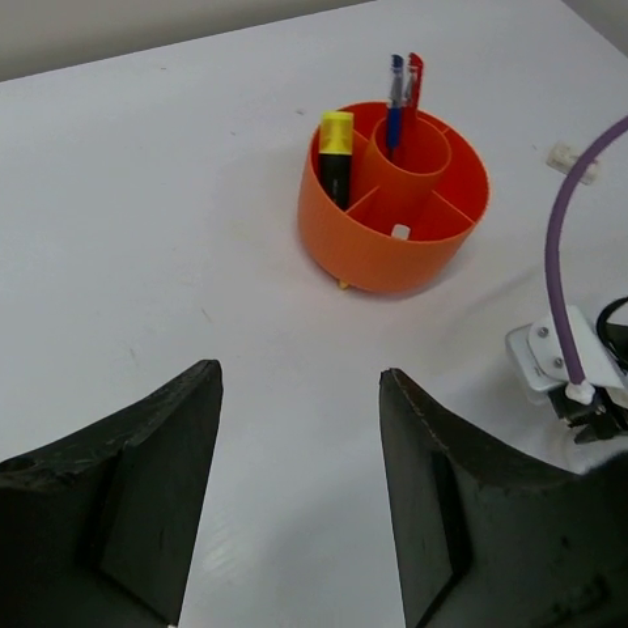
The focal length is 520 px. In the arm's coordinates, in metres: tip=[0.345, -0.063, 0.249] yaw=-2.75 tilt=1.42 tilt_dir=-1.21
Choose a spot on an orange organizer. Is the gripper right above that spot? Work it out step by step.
Orange organizer: at (432, 190)
Spot straight below the gripper: (246, 516)
Error right in the image ≈ 0.118 m
Error up in the image ≈ 0.224 m
Image right, in the arm's axes = (cos(yaw), sin(yaw)) = (cos(-2.75), sin(-2.75)) = (-0.924, -0.382)
Image up, in the arm's axes = (-sin(yaw), cos(yaw)) = (0.382, -0.924)
Move = error right × image right + error up × image up = 0.118 × (-0.924, -0.382) + 0.224 × (0.382, -0.924) = (-0.023, -0.252) m
Target = tip + move = (0.345, -0.063) + (-0.023, -0.252) = (0.322, -0.315) m
Length of the move = √((-0.023)² + (-0.252)²) = 0.253 m
Lined up (within 0.02 m)? 0.253 ≥ 0.02, so no
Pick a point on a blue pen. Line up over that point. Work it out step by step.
Blue pen: at (398, 64)
Spot straight below the gripper: (246, 516)
Error right in the image ≈ 0.076 m
Error up in the image ≈ 0.282 m
Image right, in the arm's axes = (cos(yaw), sin(yaw)) = (cos(-2.75), sin(-2.75)) = (-0.924, -0.382)
Image up, in the arm's axes = (-sin(yaw), cos(yaw)) = (0.382, -0.924)
Move = error right × image right + error up × image up = 0.076 × (-0.924, -0.382) + 0.282 × (0.382, -0.924) = (0.037, -0.290) m
Target = tip + move = (0.345, -0.063) + (0.037, -0.290) = (0.382, -0.353) m
Length of the move = √(0.037² + (-0.290)²) = 0.292 m
Already lined up (within 0.02 m)? 0.292 ≥ 0.02, so no
